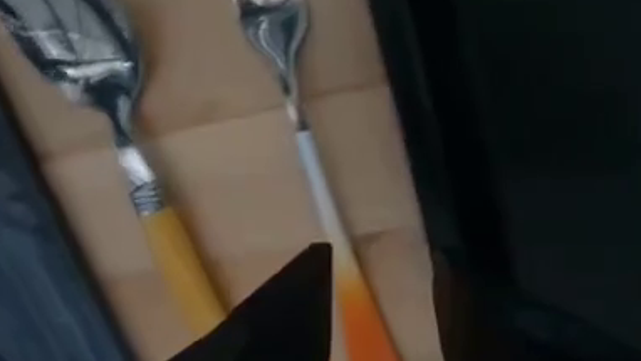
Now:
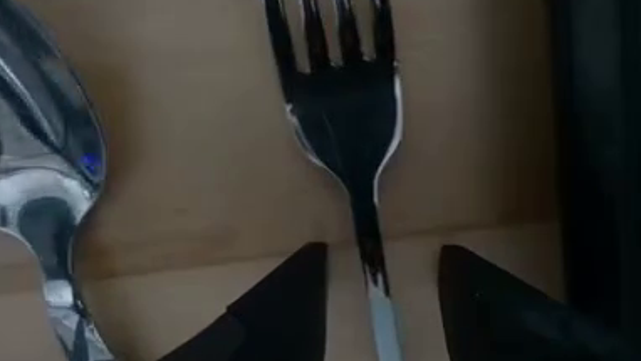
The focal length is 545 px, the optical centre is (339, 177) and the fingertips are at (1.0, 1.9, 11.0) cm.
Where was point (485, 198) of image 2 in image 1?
[362, 66]
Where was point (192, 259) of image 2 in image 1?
[199, 121]
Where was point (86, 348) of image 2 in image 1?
[143, 186]
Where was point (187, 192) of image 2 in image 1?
[192, 77]
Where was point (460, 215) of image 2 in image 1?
[348, 78]
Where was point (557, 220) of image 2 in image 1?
[388, 85]
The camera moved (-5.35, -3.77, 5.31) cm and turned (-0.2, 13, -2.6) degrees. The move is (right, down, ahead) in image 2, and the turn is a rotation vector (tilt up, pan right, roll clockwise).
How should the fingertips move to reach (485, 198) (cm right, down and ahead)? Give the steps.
Same point in image 1: (362, 66)
Lens distortion: small
Corrected for the turn = (362, 66) rotated by (0.2, -13, 2.6) degrees = (242, 61)
Shift in x = 242 - 485 = -243 px
Pixels from centre = 242 - 339 = -97 px
Depth = (focal length * move right - pixels from centre * move ahead) / shift = (545 * (-5.35) - (-97) * 5.31) / (-243) = (-2915.75 - (-515.07)) / (-243) = -2400.68 / (-243) = 9.9 cm
Right of the camera = (x - centre x) * depth / focal length = (485 - 339) * 9.9 / 545 = 2.7 cm
Down from the camera = (y - centre y) * depth / focal length = (198 - 177) * 9.9 / 545 = 0.4 cm
From the fingertips = (right, down, depth) - fingertips = (2.7, 0.4, 9.9) - (1.0, 1.9, 11.0) = (1.7, -1.5, -1.1) cm
Is that point where the fingertips would close? maybe
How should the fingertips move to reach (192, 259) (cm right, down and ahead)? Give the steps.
Same point in image 1: (199, 121)
Lens distortion: small
Corrected for the turn = (199, 121) rotated by (0.2, -13, 2.6) degrees = (59, 104)
Shift in y = 104 - 259 = -155 px
Pixels from centre = 104 - 177 = -73 px
Depth = (focal length * move down - pixels from centre * move ahead) / shift = (545 * (-3.77) - (-73) * 5.31) / (-155) = (-2054.65 - (-387.63)) / (-155) = -1667.02 / (-155) = 10.8 cm
Right of the camera = (x - centre x) * depth / focal length = (192 - 339) * 10.8 / 545 = -2.9 cm
Down from the camera = (y - centre y) * depth / focal length = (259 - 177) * 10.8 / 545 = 1.6 cm
From the fingertips = (right, down, depth) - fingertips = (-2.9, 1.6, 10.8) - (1.0, 1.9, 11.0) = (-3.9, -0.3, -0.2) cm
Is that point where the fingertips would close? maybe
